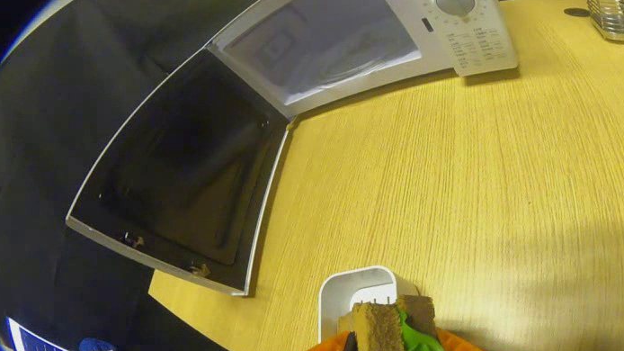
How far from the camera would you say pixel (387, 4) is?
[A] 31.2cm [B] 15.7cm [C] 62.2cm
A
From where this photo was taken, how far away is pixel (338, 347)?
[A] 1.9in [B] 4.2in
B
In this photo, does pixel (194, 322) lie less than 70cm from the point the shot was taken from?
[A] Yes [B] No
A
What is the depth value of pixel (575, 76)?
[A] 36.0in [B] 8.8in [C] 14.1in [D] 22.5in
B
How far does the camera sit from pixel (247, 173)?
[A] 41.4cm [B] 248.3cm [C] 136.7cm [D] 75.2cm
A
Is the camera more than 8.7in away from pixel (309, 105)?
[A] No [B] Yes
B
